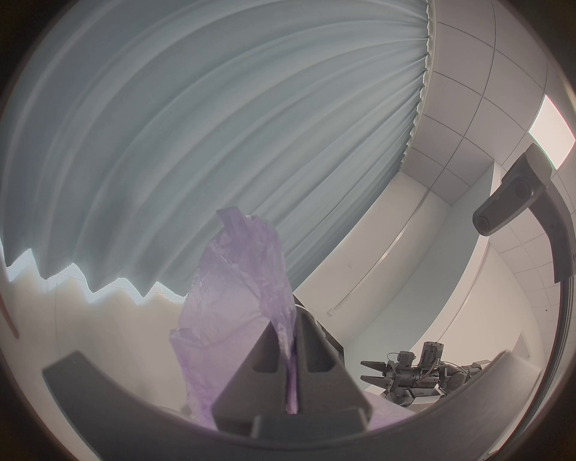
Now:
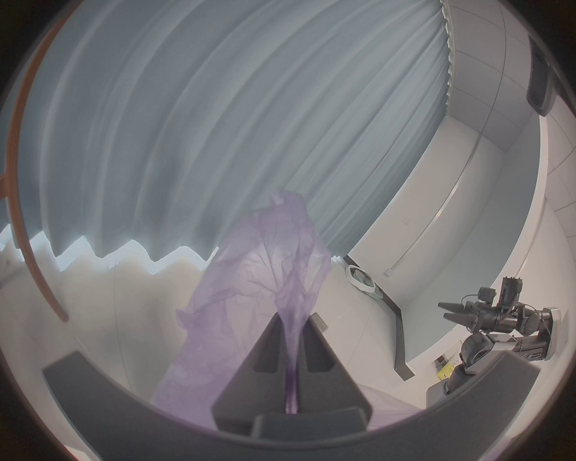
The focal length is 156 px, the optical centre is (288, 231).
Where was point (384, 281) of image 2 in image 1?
[327, 320]
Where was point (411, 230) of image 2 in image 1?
[354, 274]
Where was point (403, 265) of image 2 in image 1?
[346, 306]
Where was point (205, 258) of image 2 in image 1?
[143, 294]
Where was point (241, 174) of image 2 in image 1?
[187, 219]
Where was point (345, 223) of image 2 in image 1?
[290, 266]
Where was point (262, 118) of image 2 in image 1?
[218, 167]
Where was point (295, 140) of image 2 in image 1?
[248, 191]
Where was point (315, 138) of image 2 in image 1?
[267, 191]
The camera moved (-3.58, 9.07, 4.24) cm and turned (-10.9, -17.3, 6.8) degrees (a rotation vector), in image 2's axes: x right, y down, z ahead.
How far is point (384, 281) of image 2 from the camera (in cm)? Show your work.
In image 1: (327, 320)
Lens distortion: too large to triangulate
Depth by eye ~ 169.3 cm
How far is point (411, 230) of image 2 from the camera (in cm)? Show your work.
In image 1: (354, 274)
Lens distortion: too large to triangulate
Depth by eye ~ 158.5 cm
